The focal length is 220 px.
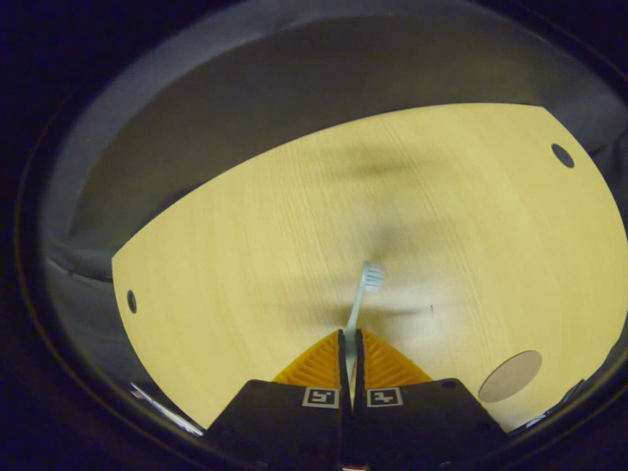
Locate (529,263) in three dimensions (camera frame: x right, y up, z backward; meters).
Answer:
(0.200, -0.030, -0.115)

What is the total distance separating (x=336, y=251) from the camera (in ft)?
0.596

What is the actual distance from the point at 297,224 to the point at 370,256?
0.251 ft

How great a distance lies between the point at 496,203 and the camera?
141mm

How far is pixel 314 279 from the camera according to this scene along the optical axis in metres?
0.182

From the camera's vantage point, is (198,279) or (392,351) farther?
(198,279)

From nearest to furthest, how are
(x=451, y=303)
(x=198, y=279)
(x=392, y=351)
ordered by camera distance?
(x=392, y=351), (x=451, y=303), (x=198, y=279)

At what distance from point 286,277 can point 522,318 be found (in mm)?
237

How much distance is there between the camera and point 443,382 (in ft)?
0.181

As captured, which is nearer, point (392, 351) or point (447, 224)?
point (392, 351)

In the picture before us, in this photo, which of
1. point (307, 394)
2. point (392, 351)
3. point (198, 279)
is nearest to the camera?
point (307, 394)

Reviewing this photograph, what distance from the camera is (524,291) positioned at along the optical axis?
111mm

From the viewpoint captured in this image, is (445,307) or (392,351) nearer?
(392,351)

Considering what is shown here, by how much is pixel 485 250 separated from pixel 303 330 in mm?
185

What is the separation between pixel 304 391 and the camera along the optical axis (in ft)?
0.210

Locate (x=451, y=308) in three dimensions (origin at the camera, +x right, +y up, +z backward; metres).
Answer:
(0.111, -0.070, -0.136)

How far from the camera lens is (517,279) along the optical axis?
0.118m

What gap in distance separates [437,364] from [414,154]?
0.235 metres

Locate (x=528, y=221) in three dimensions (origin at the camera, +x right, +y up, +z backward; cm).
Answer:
(21.0, 1.9, -12.3)

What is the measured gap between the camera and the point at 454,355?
121 millimetres

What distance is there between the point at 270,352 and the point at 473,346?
0.196m

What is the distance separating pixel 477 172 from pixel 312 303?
221mm

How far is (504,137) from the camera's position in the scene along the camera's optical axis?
14.8 cm
